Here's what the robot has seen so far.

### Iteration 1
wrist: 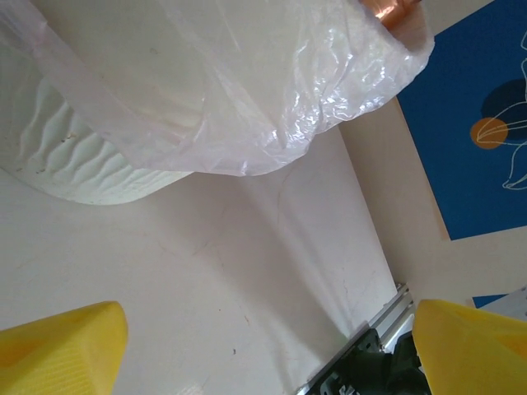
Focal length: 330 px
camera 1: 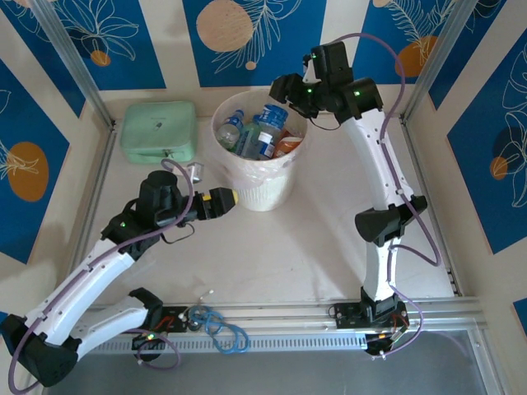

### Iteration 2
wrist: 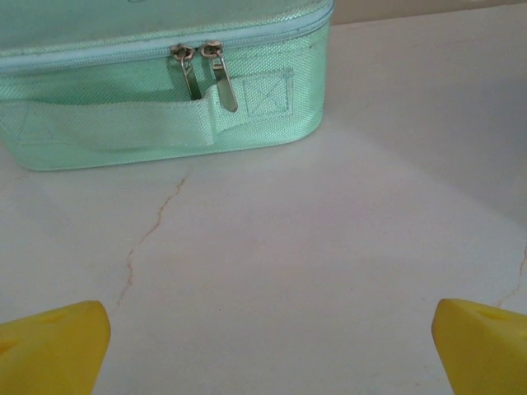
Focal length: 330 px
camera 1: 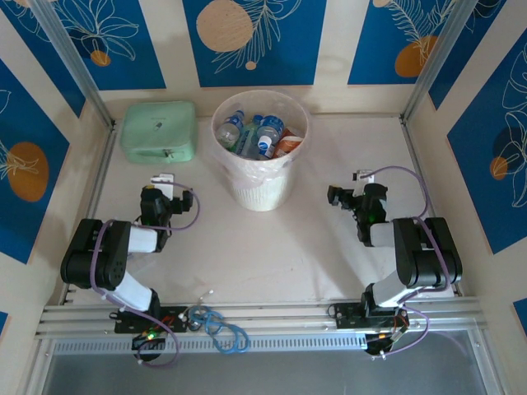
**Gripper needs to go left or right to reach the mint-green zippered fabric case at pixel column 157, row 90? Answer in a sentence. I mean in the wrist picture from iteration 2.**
Measured against the claw, the mint-green zippered fabric case at pixel column 157, row 90 lies left.

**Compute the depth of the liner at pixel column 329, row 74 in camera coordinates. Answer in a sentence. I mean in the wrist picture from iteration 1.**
Measured from the camera, the liner at pixel column 329, row 74 is 4.8 in away.

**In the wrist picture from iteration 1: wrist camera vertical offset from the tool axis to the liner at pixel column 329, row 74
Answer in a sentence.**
To bring the jaws onto the liner at pixel column 329, row 74 vertically in the wrist view, the gripper should travel 2.4 in up.

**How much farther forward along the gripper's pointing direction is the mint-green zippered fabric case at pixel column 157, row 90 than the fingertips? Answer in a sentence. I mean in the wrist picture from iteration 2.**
The axial distance from the jaws to the mint-green zippered fabric case at pixel column 157, row 90 is 5.0 in.

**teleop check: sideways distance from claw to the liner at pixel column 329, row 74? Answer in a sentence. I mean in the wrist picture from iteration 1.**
To be in line with the liner at pixel column 329, row 74, the fingertips should slide 0.9 in to the right.

